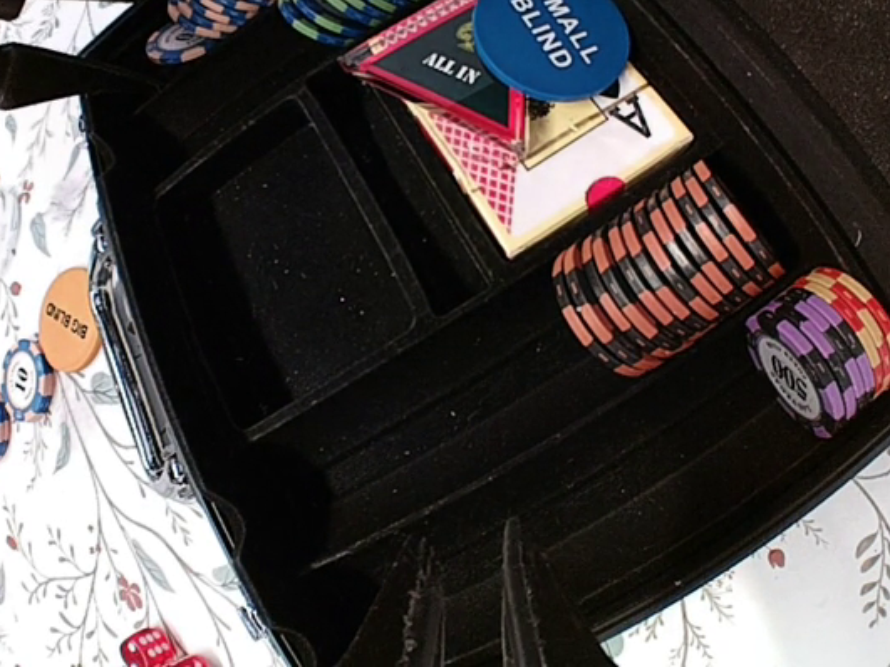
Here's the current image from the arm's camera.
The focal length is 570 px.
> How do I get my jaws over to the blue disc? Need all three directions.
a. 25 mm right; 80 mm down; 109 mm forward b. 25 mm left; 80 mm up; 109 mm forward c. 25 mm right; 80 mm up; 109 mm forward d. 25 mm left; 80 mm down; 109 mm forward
c
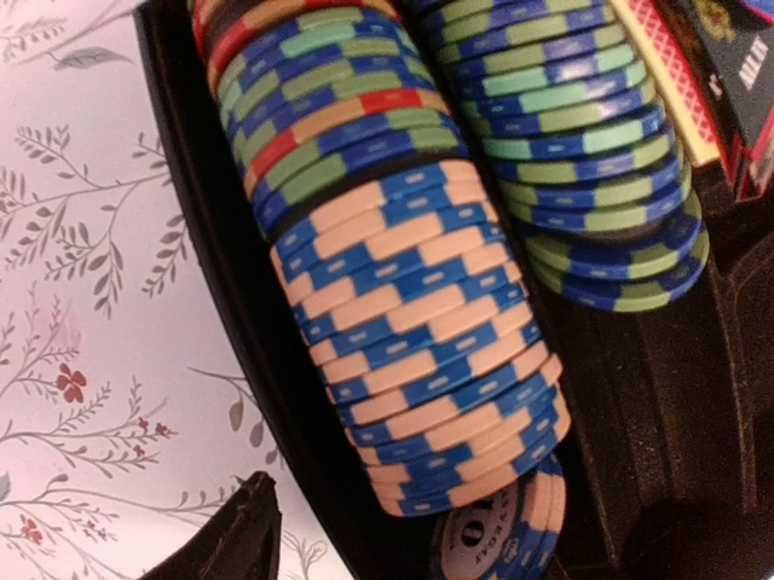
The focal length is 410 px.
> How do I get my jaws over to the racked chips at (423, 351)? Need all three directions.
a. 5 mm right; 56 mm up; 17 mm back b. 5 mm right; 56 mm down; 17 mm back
a
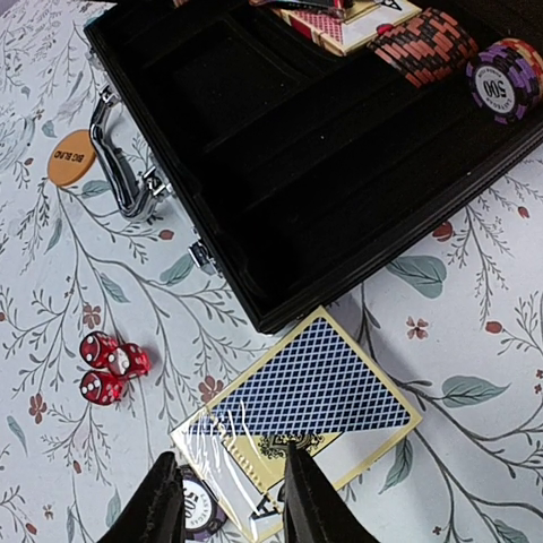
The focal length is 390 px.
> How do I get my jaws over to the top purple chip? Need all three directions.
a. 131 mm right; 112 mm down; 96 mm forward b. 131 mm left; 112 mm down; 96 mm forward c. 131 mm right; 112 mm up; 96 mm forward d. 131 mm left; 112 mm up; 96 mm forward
c
